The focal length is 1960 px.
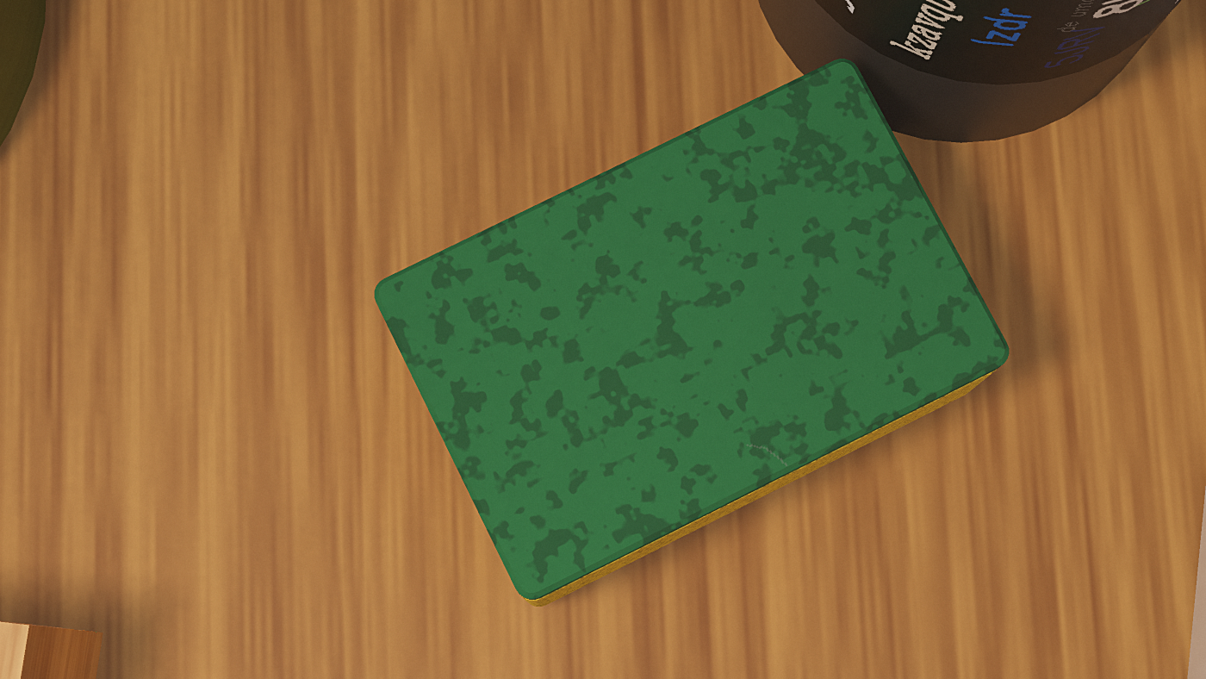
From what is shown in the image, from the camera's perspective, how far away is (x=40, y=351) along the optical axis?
1.304 feet

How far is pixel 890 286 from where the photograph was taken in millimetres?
359

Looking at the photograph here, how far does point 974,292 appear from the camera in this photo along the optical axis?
1.178 feet

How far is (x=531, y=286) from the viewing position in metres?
0.360

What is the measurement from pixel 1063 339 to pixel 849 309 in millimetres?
62

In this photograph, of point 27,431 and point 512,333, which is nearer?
point 512,333

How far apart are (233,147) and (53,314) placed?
50 mm

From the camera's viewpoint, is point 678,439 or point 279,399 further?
point 279,399

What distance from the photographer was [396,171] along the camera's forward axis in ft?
1.325

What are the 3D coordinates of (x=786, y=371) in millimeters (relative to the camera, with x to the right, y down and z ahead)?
(34, 6, 357)

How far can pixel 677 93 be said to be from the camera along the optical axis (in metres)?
0.407

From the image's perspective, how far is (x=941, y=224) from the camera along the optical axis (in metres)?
0.362

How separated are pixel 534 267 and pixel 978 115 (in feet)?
0.311

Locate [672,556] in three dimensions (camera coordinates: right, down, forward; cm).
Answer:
(1.4, 4.3, 39.0)

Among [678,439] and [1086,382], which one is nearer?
[678,439]

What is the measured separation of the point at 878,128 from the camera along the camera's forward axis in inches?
14.35

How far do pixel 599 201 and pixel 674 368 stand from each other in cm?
3.4
